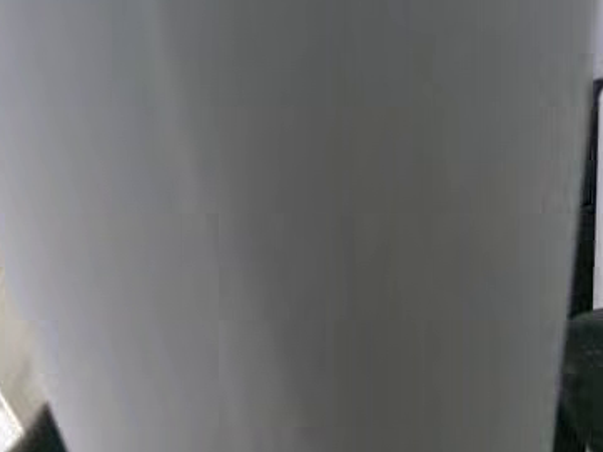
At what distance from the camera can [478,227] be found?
53mm

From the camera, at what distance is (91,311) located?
54 millimetres

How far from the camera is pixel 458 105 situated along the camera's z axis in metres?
0.048

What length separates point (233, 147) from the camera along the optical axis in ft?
0.153

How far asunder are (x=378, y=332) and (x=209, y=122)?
0.068 ft

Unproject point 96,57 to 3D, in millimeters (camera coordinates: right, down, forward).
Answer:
(-13, -11, 46)

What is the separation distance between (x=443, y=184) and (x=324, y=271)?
0.036 ft

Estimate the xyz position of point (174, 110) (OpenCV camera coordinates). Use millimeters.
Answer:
(-8, -8, 46)

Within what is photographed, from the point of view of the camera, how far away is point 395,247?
1.99 inches

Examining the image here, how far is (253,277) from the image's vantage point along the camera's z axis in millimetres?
50

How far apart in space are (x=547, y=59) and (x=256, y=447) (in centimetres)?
3.9

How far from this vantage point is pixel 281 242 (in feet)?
0.162

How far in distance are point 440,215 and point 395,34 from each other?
0.045 feet

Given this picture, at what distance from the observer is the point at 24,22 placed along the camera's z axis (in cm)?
4.6

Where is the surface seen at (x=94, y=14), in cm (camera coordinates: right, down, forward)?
(-1.3, -1.3, 4.5)

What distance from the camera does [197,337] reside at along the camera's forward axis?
5.3 cm
